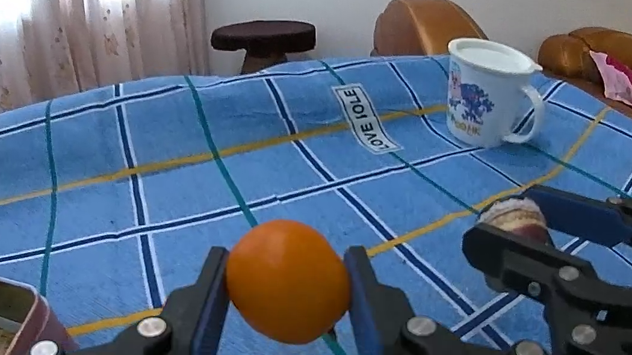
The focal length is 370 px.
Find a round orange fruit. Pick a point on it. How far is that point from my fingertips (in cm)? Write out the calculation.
Where the fingertips would meet: at (286, 260), depth ≈ 13.1 cm
Round orange fruit: at (289, 283), depth ≈ 9.6 cm
Forward = object depth − fingertip depth = 9.6 − 13.1 = -3.5 cm
Right of the fingertips ≈ 0.1 cm
Down from the fingertips ≈ -0.2 cm
Straight-line distance = √(forward² + right² + down²) = √((-3.5)² + 0.1² + (-0.2)²) = 3.5 cm
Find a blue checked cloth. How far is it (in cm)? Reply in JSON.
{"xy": [98, 199], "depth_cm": 27.8}
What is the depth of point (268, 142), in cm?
34.5
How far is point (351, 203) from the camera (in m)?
0.272
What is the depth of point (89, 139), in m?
0.310
